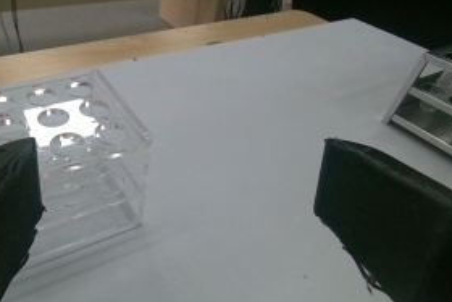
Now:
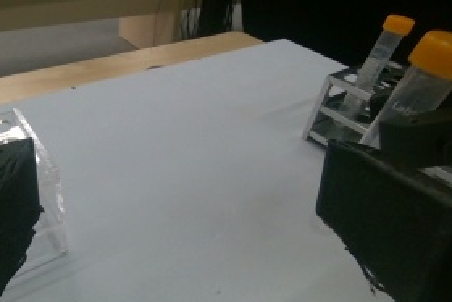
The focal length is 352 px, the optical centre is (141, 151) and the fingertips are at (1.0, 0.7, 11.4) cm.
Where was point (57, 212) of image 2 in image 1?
[140, 181]
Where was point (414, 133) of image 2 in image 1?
out of view
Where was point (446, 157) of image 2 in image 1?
out of view
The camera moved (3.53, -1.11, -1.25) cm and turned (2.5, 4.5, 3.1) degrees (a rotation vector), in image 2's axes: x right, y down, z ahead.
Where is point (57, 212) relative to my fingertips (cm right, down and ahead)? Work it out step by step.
Same point in image 1: (140, 181)
Lens distortion: small
Without the rotation = (140, 181) rotated by (-2.5, -4.5, -3.1) degrees = (114, 197)
Parallax in x = 114 - 57 = 57 px
Pixels from centre = 114 - 141 = -27 px
Depth = (focal length × move right - pixels from centre × move ahead) / parallax = (352 × 3.53 - (-27) × (-1.25)) / 57 = (1242.56 - 33.75) / 57 = 1208.81 / 57 = 21.2 cm
Right of the camera = (x - centre x) × depth / focal length = (57 - 141) × 21.2 / 352 = -5.1 cm
Down from the camera = (y - centre y) × depth / focal length = (212 - 151) × 21.2 / 352 = 3.7 cm
Offset = (right, down, depth) - fingertips = (-5.1, 3.7, 21.2) - (1.0, 0.7, 11.4) = (-6.1, 3.0, 9.8) cm
Between the fingers? no
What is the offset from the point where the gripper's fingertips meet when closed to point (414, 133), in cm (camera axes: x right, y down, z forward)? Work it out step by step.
Same point in image 1: out of view, so can't triangulate
Estimated depth ≈ 13.4 cm
Right of the camera = (x - centre x) × depth / focal length = (414 - 141) × 13.4 / 352 = 10.4 cm
Down from the camera = (y - centre y) × depth / focal length = (133 - 151) × 13.4 / 352 = -0.7 cm
Offset = (right, down, depth) - fingertips = (10.4, -0.7, 13.4) - (1.0, 0.7, 11.4) = (9.4, -1.4, 2.0) cm
Between the fingers? no
